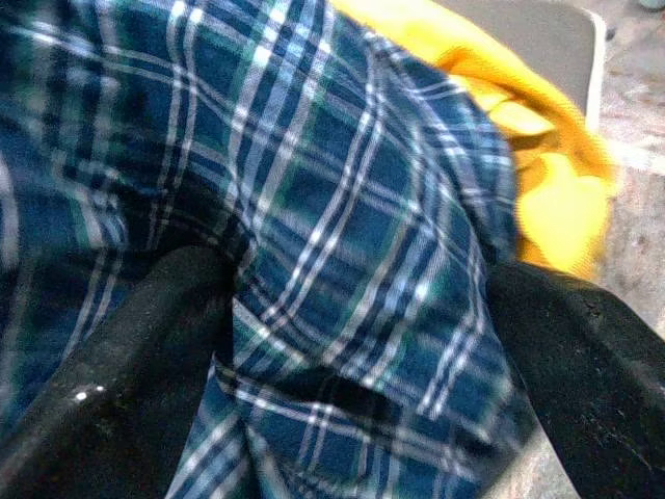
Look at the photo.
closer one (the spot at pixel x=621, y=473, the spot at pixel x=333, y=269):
The spot at pixel x=621, y=473
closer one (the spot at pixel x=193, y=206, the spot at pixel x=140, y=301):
The spot at pixel x=140, y=301
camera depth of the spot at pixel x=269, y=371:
0.090 metres
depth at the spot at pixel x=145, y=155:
0.086 metres
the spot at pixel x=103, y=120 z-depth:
0.080 metres
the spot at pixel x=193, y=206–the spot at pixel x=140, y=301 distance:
0.028 metres
